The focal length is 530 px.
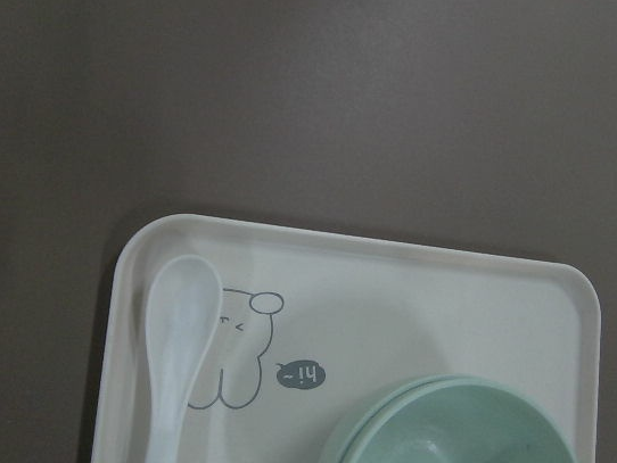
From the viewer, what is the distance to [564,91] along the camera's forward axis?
1.231ft

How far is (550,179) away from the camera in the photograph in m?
0.365

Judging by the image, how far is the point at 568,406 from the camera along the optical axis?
13.96 inches

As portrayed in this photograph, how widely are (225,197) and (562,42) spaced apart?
0.271 meters

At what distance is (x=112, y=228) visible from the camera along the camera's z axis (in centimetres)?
26.8

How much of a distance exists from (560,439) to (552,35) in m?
0.270

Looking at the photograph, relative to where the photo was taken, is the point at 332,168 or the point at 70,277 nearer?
the point at 70,277

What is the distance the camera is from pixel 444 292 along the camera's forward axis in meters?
0.329

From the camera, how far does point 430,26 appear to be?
13.43 inches

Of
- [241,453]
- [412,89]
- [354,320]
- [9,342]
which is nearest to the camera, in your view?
[9,342]

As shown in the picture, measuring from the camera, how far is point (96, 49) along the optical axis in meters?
0.271

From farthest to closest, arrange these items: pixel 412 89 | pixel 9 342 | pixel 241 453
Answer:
pixel 412 89 > pixel 241 453 > pixel 9 342

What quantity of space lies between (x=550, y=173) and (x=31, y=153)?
321 millimetres

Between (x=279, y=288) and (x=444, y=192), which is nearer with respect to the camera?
(x=279, y=288)

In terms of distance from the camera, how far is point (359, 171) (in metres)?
0.316

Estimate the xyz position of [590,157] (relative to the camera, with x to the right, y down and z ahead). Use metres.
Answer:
(0.202, -0.053, 0.379)

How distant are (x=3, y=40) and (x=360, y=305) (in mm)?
231

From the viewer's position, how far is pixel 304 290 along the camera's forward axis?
29.9cm

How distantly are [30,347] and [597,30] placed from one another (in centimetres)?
42.6

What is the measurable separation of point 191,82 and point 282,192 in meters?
0.077

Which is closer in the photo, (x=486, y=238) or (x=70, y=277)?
(x=70, y=277)

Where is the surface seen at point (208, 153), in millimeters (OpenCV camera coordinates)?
(-54, -43, 287)

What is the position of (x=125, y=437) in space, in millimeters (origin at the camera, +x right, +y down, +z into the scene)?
(-90, 101, 261)
